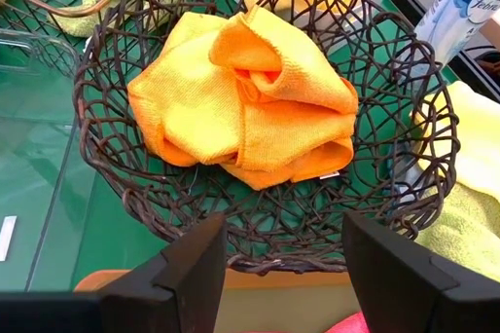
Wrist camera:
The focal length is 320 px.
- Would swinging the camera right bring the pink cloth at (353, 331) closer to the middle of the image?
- yes
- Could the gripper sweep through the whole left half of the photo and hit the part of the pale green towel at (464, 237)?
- no
